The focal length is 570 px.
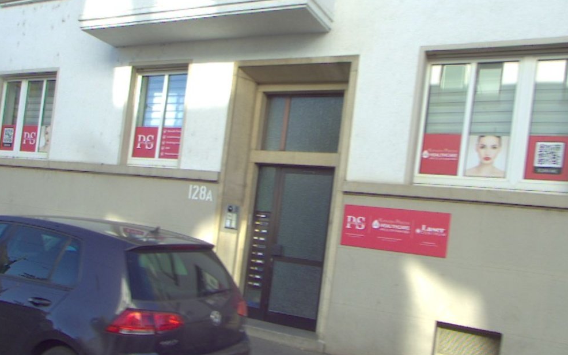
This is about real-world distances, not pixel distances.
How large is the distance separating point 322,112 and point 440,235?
8.38 feet

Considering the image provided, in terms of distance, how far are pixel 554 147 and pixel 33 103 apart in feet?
30.7

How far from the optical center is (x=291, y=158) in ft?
27.1

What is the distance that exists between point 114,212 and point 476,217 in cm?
547

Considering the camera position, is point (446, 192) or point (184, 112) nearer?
point (446, 192)

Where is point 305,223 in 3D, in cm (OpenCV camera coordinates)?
(29, 64, 820)

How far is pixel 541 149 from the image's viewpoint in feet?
22.2

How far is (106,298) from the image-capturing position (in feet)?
12.1

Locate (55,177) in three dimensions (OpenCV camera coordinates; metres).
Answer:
(-4.06, -0.01, 9.78)

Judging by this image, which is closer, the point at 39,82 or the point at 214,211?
the point at 214,211

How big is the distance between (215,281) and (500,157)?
13.4 ft

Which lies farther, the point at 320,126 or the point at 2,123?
the point at 2,123

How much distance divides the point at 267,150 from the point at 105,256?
16.5 feet

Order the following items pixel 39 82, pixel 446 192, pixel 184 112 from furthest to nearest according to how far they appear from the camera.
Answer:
pixel 39 82, pixel 184 112, pixel 446 192

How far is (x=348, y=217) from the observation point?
7.35 meters

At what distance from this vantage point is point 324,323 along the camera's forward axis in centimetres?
725

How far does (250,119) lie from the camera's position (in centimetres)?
856

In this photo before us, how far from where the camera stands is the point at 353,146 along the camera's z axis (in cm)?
750

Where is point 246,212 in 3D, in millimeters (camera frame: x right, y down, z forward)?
(-574, 506, 8465)

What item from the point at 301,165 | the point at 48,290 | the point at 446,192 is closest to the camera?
the point at 48,290

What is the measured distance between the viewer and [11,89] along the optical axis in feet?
37.1

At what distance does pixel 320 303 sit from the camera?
772cm

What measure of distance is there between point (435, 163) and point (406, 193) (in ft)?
1.80
